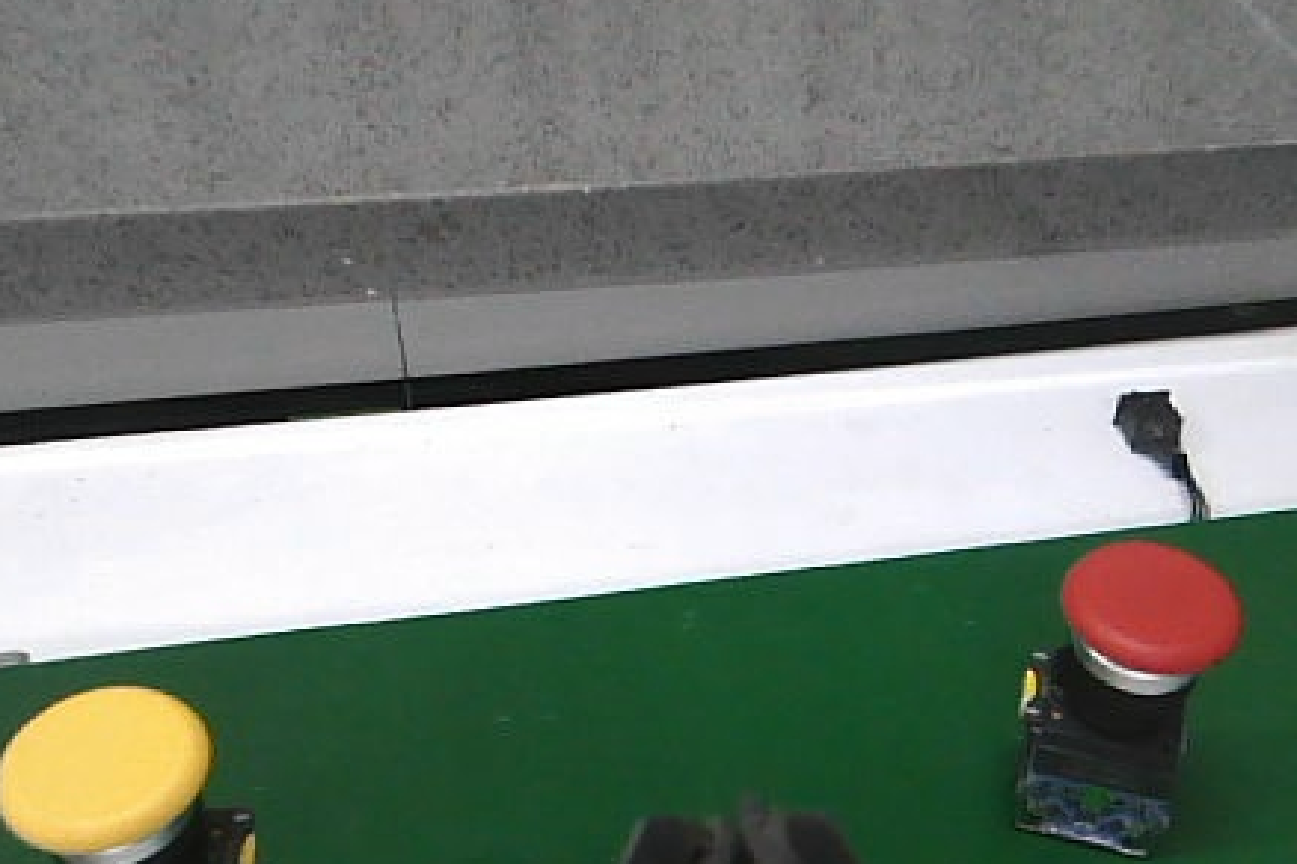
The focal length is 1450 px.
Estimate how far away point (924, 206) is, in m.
0.545
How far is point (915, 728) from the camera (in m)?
0.382
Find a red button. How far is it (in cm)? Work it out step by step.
Location: (1141, 601)
Edge pixels: (1064, 607), (1239, 607)
Size in pixels = 1239 − 1064 = 175 px
Real size ≈ 3.9 cm
Depth = focal length × real size ÷ size in pixels = 1450 × 3.9 ÷ 175 = 32.3 cm
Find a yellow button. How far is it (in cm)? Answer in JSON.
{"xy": [108, 764], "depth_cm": 28.7}
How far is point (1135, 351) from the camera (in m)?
0.620
